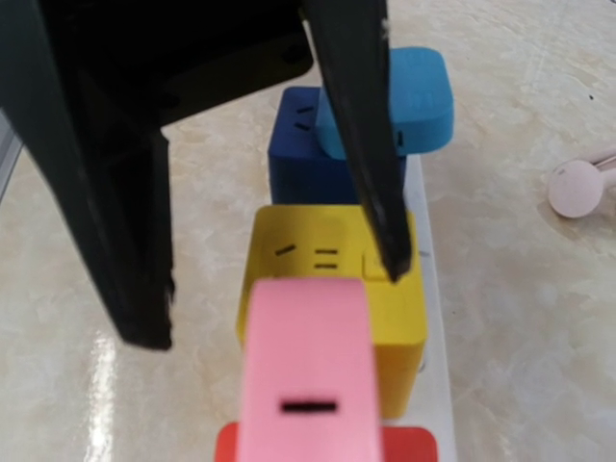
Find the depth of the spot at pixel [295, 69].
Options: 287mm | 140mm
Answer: 140mm
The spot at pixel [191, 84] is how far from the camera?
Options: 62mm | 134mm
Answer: 134mm
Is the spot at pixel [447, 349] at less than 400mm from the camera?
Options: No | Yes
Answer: Yes
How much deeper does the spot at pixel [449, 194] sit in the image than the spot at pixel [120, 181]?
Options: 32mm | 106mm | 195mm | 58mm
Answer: 195mm
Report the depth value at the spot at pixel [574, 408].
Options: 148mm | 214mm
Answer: 214mm
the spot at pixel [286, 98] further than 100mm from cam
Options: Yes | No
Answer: Yes
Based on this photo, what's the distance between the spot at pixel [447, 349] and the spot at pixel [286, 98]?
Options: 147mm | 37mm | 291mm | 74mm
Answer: 147mm
